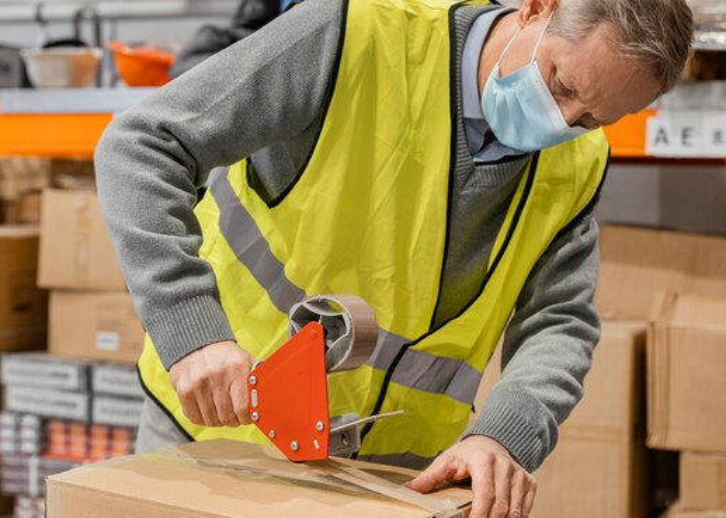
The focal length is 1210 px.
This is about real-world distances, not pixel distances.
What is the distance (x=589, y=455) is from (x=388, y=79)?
4.96 feet

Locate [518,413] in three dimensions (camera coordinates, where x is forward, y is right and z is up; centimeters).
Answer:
(148, 19, -19)

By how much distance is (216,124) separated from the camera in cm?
143

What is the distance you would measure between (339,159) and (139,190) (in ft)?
0.87

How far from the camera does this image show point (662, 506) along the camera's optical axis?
3.13 m

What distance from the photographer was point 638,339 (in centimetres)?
280

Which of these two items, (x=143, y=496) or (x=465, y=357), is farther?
(x=465, y=357)

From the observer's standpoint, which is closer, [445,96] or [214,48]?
[445,96]

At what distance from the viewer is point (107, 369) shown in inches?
135

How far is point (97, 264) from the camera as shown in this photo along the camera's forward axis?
136 inches

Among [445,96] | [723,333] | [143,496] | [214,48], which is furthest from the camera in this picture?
[214,48]

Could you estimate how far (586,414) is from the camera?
2.79 meters

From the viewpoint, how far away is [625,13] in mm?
1377

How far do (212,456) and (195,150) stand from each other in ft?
1.21

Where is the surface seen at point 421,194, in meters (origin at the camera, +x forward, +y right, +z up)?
(1.56, 0.08, 0.08)

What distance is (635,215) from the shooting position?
154 inches

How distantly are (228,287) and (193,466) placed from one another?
0.28 metres

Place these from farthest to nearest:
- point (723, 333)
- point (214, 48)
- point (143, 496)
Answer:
point (214, 48)
point (723, 333)
point (143, 496)

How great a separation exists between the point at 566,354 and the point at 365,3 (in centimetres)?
53

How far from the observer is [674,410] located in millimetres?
2763

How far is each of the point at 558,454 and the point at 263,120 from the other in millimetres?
1605

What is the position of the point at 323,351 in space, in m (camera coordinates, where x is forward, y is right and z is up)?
(1.27, -0.04, -0.10)

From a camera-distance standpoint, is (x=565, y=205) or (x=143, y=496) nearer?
(x=143, y=496)
